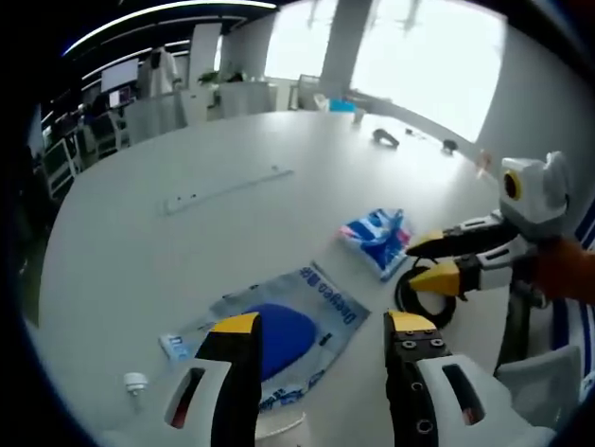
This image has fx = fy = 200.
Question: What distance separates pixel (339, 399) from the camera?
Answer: 5.7 inches

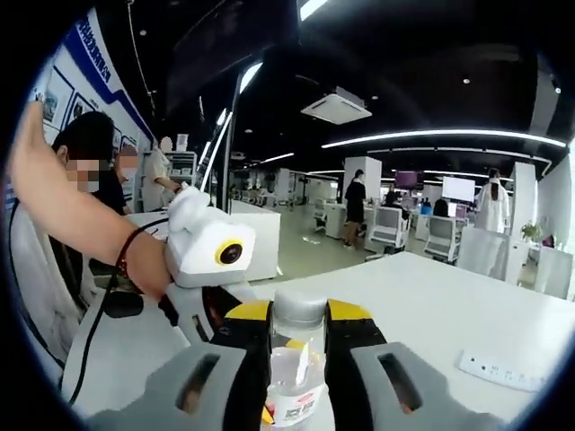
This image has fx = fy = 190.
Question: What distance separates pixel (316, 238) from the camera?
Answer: 159.8 inches

